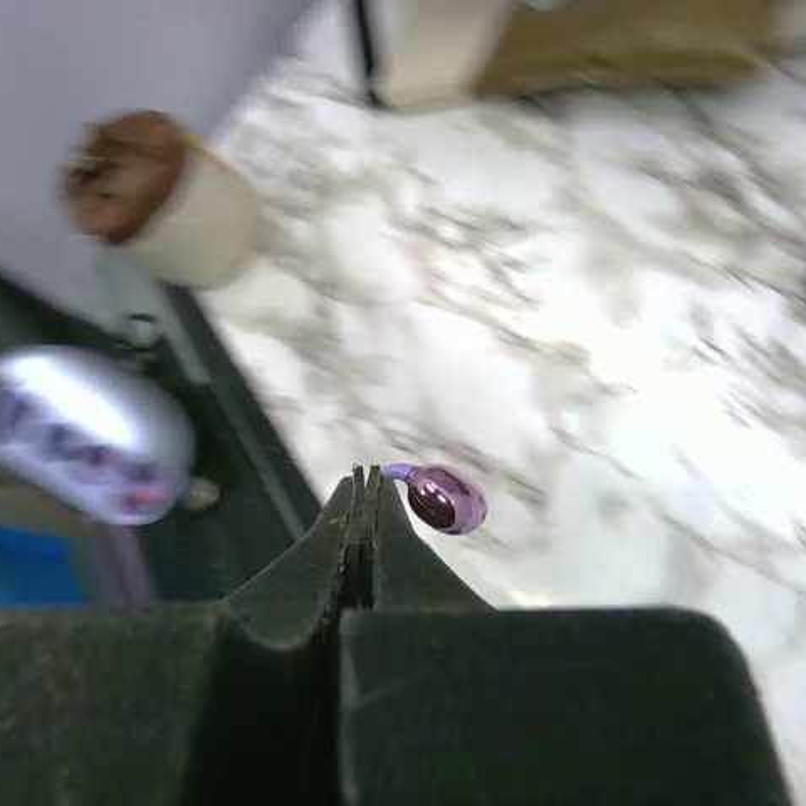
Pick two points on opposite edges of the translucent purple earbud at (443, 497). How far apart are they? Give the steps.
True size ≈ 1.9 cm
Opposite edges: (411, 465), (474, 528)
Size in the image = √((474 − 411)² + (528 − 465)²) = 89 px
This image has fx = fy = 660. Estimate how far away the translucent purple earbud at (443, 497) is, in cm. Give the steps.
Distance from the camera = focal length × true size / size in the image = 660 × 1.9 / 89 = 14.1 cm
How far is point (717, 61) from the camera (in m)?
0.327
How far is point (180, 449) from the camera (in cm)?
21.2
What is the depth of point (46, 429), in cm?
19.3
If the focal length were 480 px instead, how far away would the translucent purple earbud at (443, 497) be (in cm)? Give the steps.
Distance from the camera = focal length × true size / size in the image = 480 × 1.9 / 89 = 10.2 cm
